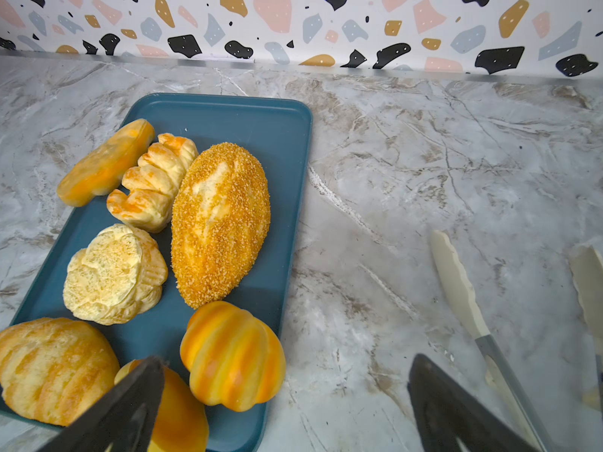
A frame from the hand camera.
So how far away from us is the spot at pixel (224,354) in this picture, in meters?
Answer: Somewhere near 0.180m.
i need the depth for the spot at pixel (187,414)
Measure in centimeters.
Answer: Around 18.3cm.
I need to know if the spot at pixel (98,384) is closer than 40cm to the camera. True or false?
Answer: True.
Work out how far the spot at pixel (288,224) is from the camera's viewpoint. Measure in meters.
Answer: I'd estimate 0.284m.
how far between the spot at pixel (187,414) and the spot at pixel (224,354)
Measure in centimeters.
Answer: Around 5.2cm.
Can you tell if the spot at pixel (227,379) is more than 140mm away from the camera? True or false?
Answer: True.
